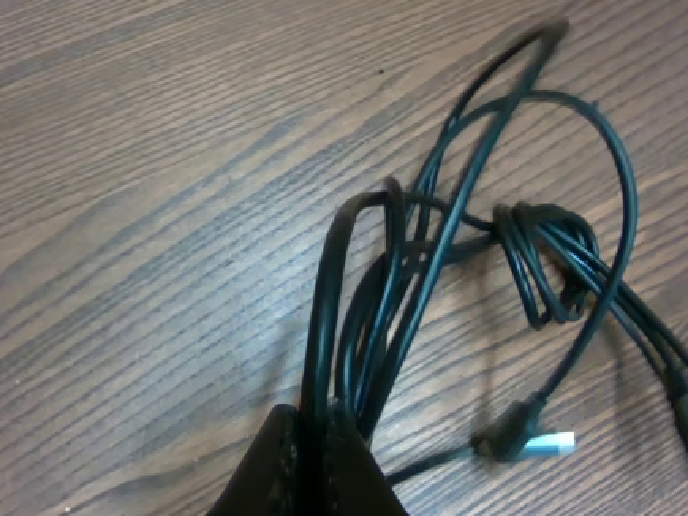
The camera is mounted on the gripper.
Camera-to-spot at pixel (331,35) range, in inches? Round it. Use a full sentence. From where the picture was taken, the spot at pixel (331,35) is about 12 inches away.
For this image, determine the depth of the spot at pixel (576,488). Answer in inches. Round it. Use a full sentence. The distance between the lens and the spot at pixel (576,488) is 10 inches.
i need the depth for the spot at pixel (38,94)
Answer in inches. Round it. Use a full sentence. Seen from the camera, the spot at pixel (38,94) lies at a depth of 10 inches.
Tell me how far into the scene the spot at pixel (64,75) sits, measured from the camera. Answer in inches. Round it. Use a full sentence. The range from the camera to the spot at pixel (64,75) is 10 inches.
How far does the spot at pixel (306,64) sit from the spot at pixel (38,94), in inches? Round it. Use a full sentence. The straight-line distance between the spot at pixel (38,94) and the spot at pixel (306,64) is 6 inches.
How far are the spot at pixel (166,178) and the spot at pixel (576,488) from each other, in inches? Round it. Use a full sentence. The segment joining the spot at pixel (166,178) and the spot at pixel (576,488) has a length of 10 inches.
I'd like to know the distance between the spot at pixel (64,75) and the spot at pixel (630,285). Answer in inches. Round it. Use a full sentence. The distance of the spot at pixel (64,75) from the spot at pixel (630,285) is about 13 inches.
